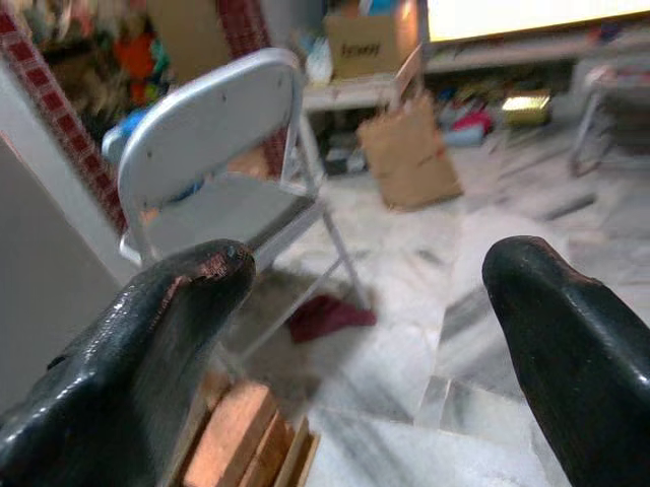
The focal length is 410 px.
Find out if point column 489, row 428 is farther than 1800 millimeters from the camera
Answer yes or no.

No.

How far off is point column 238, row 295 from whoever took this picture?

93 millimeters.

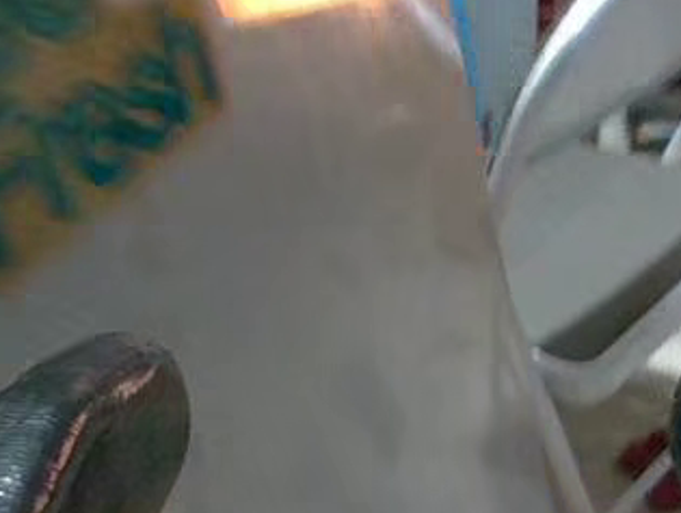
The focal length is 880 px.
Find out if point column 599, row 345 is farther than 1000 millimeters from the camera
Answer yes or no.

No.

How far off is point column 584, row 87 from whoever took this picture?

652 millimeters.

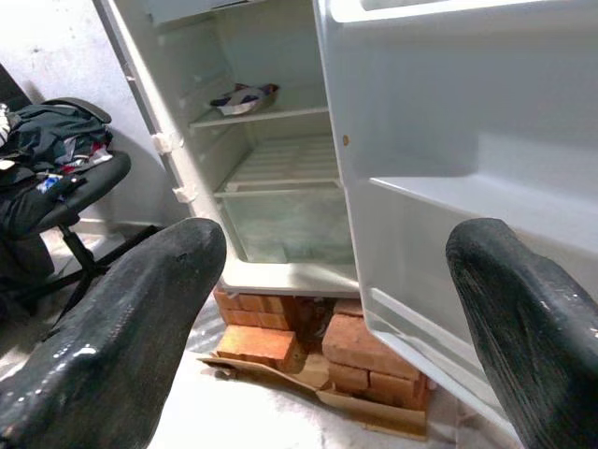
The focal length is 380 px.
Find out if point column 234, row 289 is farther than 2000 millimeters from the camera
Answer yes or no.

No.

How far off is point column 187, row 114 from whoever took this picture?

786 millimeters.

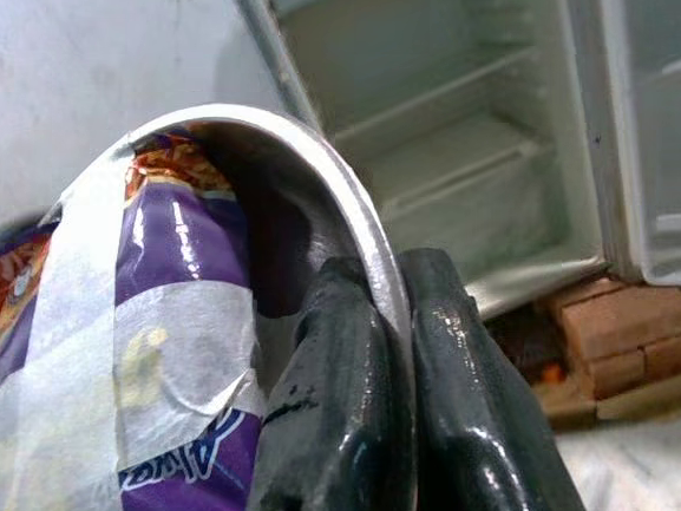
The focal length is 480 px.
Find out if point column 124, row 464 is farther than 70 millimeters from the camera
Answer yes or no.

Yes.

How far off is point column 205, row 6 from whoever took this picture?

982 millimeters.

